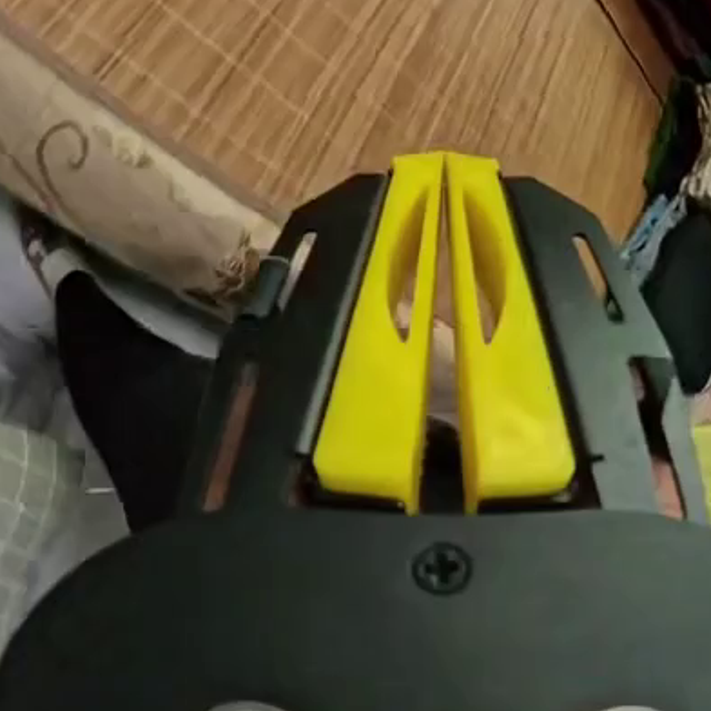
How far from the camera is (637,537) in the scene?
0.055 m

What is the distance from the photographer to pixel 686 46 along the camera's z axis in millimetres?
806

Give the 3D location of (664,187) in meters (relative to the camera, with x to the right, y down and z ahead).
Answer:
(0.612, -0.299, 0.847)

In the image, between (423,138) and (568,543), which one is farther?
(423,138)

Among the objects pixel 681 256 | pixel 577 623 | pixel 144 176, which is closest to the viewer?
pixel 577 623

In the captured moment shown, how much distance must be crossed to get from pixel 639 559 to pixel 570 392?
0.028 metres

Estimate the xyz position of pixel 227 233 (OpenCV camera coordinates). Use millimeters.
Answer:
(-121, -107, 462)

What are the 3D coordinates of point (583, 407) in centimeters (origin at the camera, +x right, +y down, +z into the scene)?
(3.3, 0.9, 7.2)

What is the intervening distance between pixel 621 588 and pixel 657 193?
3.402ft

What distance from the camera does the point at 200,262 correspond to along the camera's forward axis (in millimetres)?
474

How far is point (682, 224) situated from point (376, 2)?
0.690 meters

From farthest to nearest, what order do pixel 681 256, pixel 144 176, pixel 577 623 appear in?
pixel 681 256
pixel 144 176
pixel 577 623

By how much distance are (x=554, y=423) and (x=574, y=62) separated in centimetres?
84.0

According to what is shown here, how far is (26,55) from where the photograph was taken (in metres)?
0.325

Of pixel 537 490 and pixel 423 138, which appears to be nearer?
pixel 537 490

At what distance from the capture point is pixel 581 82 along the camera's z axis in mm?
703

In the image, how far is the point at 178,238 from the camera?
1.486ft

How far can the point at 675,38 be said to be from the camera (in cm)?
80.6

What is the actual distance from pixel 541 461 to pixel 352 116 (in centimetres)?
50.8

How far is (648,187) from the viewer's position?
862 mm

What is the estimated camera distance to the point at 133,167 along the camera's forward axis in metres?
0.398

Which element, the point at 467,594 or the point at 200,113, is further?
the point at 200,113

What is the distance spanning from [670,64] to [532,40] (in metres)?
0.522
